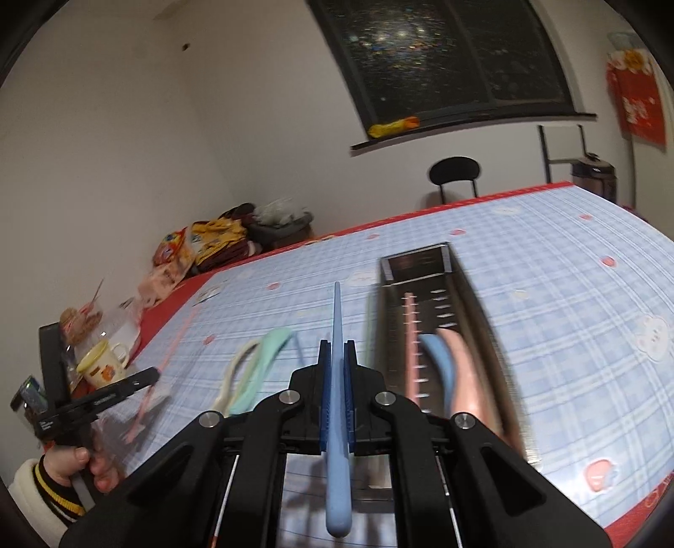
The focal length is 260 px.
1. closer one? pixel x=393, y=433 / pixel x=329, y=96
Pixel x=393, y=433 is closest.
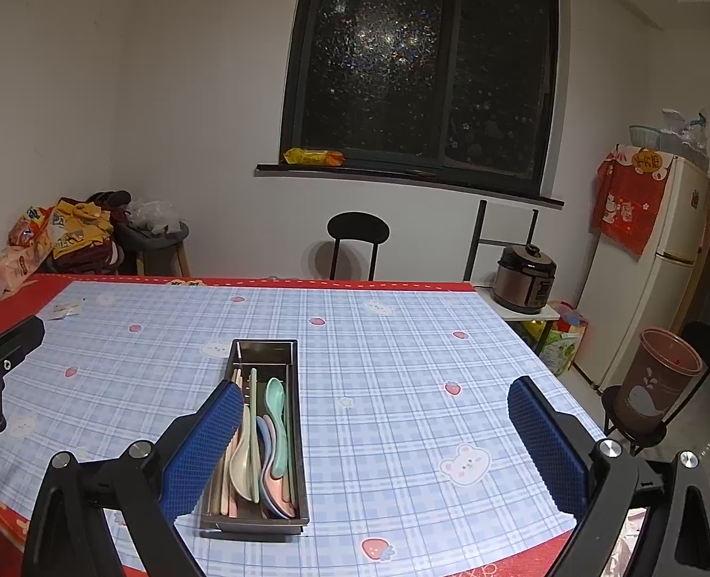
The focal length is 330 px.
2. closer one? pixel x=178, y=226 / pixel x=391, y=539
Pixel x=391, y=539 is closest.
